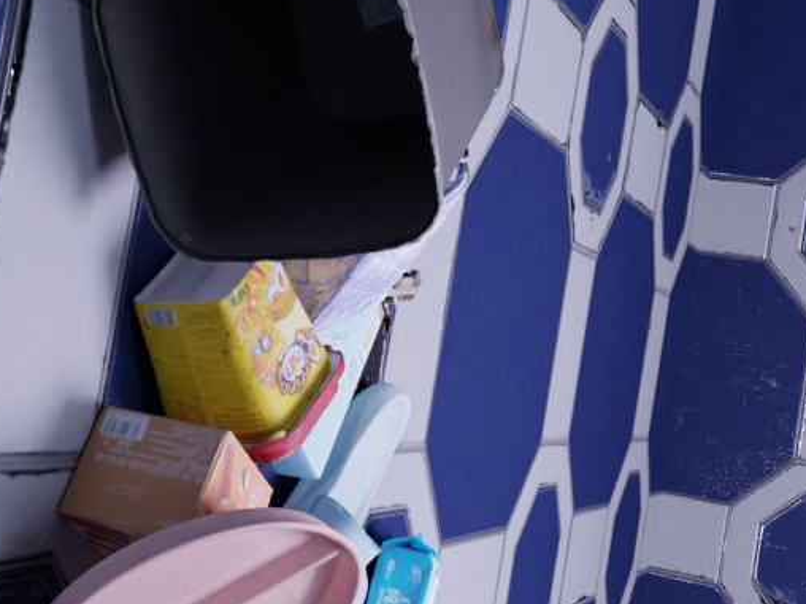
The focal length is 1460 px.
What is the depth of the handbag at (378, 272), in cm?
106.6
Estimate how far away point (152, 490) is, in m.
0.900
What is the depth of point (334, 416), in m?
1.156
